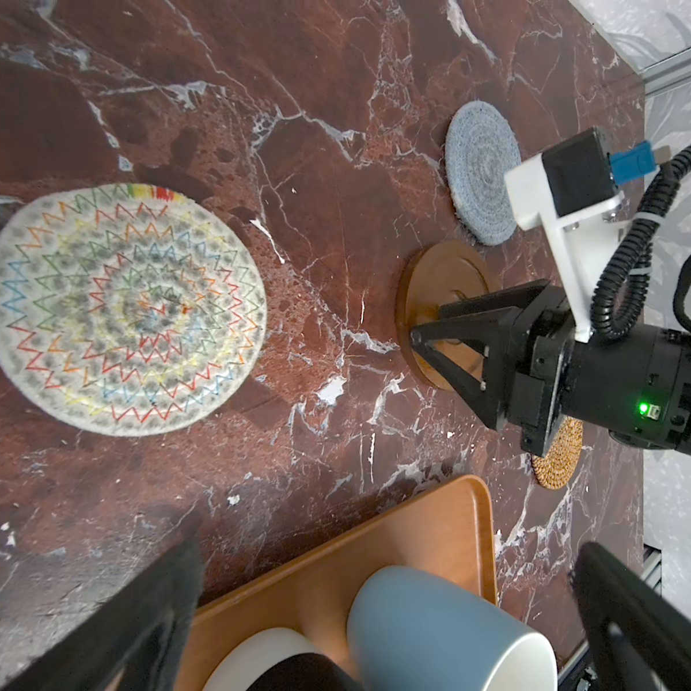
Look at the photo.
### Camera view: the grey-blue coaster seen at (481, 142) left or right of the gripper?
1: right
2: left
1: right

### Camera view: the cup seen at (428, 634) left or right of the gripper?
1: left
2: right
2: right

### Camera view: the brown coaster seen at (554, 466) left or right of the gripper?
1: right
2: left
1: right

### How far forward of the tool tip is the brown coaster seen at (554, 466), along the tool axis?
1: 11 centimeters
2: 17 centimeters
3: 25 centimeters
3: 25 centimeters

### What distance along the pointing axis separates the jaws from the cup seen at (428, 634)?
1: 6 centimeters
2: 12 centimeters
1: 6 centimeters

### Along the gripper's forward direction, how far do the fingertips have left to the grey-blue coaster seen at (481, 142)?
1: 30 centimeters
2: 21 centimeters
1: 30 centimeters

